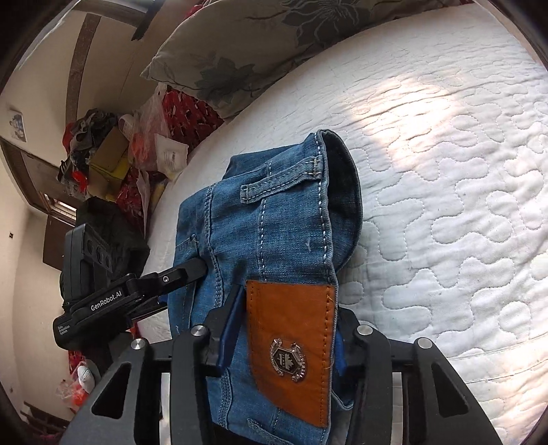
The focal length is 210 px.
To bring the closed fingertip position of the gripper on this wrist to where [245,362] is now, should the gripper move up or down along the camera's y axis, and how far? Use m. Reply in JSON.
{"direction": "down", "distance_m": 0.041}

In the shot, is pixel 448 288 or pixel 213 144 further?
pixel 213 144

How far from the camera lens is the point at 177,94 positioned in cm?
45.8

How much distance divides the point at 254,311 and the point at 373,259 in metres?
0.07

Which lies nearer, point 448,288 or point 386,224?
point 448,288

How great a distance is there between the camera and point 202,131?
1.904 ft

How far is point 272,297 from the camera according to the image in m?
0.10

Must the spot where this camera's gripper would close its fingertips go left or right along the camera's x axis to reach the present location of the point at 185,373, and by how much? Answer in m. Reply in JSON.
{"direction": "left", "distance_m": 0.031}

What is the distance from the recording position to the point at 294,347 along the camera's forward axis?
0.09 metres

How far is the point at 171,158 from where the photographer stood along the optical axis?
59.8 cm

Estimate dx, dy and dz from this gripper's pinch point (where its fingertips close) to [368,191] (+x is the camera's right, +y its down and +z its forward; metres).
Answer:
(0.059, -0.067, 0.004)

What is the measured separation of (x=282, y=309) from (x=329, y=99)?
0.21m

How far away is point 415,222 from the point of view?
0.10 m

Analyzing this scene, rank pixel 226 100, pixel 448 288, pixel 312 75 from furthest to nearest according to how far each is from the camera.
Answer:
1. pixel 226 100
2. pixel 312 75
3. pixel 448 288

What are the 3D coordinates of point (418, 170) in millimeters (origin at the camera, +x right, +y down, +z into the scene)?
(89, -41, 109)

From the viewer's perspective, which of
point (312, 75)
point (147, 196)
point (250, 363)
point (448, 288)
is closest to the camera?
point (448, 288)

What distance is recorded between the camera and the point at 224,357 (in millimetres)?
68

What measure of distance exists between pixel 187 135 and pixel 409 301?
715 millimetres

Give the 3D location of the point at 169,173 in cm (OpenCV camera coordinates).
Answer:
(-38.4, -21.9, 64.4)

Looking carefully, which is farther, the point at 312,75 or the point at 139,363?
the point at 312,75

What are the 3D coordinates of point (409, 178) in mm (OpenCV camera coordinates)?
(83, -37, 113)

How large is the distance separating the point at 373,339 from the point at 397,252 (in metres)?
0.06

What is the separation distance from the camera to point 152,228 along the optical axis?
62.1 cm

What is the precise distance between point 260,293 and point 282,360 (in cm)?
3.6

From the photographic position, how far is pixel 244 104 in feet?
1.27

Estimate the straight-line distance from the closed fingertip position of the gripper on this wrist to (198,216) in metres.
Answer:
0.09

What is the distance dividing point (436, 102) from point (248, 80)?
378 millimetres
